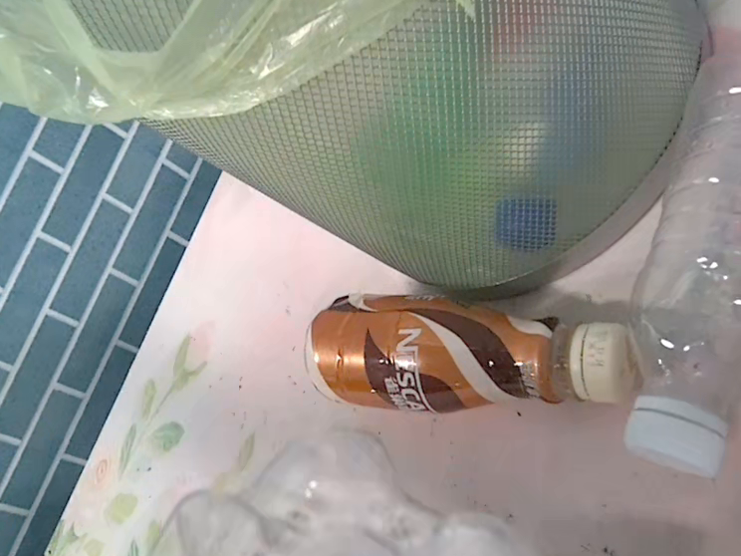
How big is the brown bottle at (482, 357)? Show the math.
Real span ≈ 15.5 cm
Endpoints: (308, 344), (636, 370)
Span in the image = √((636 − 308)² + (370 − 344)²) = 329 px
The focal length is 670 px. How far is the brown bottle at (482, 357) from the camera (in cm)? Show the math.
Distance = focal length × real span / span in the image = 670 × 15.5 / 329 = 31.6 cm
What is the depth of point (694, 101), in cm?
32.8
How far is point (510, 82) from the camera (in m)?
0.26
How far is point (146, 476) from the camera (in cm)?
58.3
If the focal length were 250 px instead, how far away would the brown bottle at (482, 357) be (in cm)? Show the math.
Distance = focal length × real span / span in the image = 250 × 15.5 / 329 = 11.8 cm
